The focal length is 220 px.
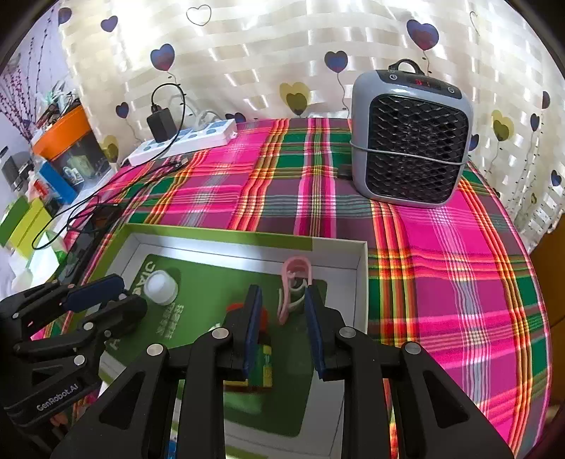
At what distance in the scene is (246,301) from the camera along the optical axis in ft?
0.336

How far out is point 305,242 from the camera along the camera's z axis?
0.151 meters

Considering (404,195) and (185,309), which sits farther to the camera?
(404,195)

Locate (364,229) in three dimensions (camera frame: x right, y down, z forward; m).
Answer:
(0.077, -0.007, 0.189)

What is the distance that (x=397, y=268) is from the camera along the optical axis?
0.158 m

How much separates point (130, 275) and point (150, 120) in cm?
32.5

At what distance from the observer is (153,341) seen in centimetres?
14.2

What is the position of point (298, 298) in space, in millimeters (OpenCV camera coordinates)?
(12, 43, 145)

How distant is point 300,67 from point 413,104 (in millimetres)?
285

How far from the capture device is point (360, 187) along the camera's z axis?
20.2 centimetres

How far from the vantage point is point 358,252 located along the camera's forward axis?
146 millimetres

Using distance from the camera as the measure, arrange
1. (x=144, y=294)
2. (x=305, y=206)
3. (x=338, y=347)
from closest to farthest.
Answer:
(x=338, y=347)
(x=144, y=294)
(x=305, y=206)

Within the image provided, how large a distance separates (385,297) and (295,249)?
7.8cm

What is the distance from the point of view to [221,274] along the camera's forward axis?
178mm

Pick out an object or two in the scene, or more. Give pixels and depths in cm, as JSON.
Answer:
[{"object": "pink clip", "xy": [286, 289], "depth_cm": 14.3}]

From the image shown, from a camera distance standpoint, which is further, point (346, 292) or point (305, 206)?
point (305, 206)

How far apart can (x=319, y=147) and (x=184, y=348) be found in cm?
30.4

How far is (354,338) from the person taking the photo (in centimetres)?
7.3
